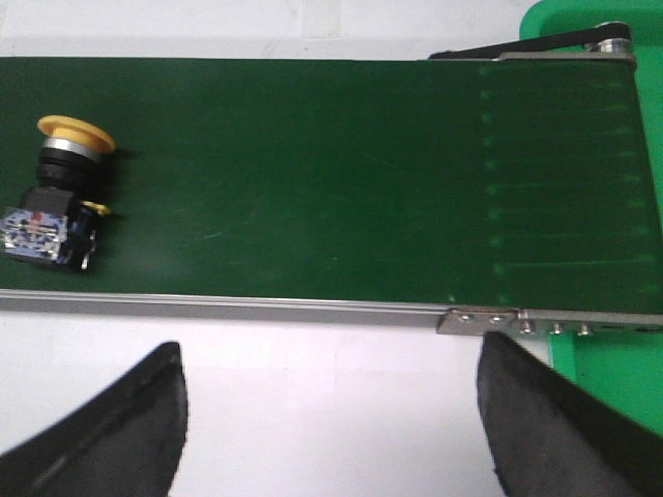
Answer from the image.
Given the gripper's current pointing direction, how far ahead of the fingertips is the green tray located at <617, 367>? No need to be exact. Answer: approximately 6 inches
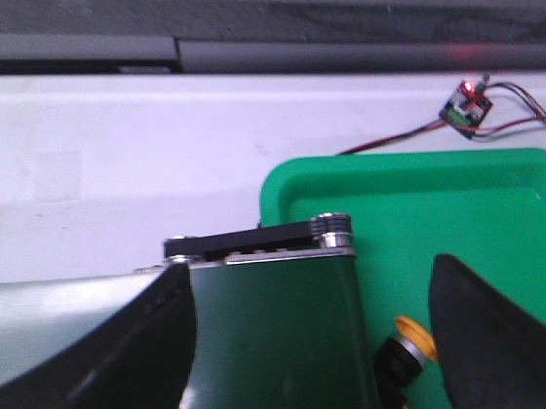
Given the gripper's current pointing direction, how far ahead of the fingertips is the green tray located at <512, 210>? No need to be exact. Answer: approximately 10 inches
